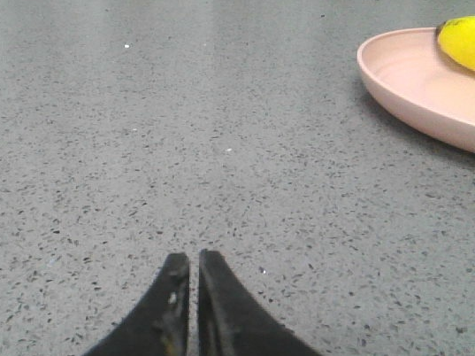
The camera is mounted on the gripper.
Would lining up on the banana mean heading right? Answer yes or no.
yes
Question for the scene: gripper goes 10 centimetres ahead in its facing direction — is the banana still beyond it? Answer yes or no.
yes
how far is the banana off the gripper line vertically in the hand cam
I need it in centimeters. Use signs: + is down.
-5.9
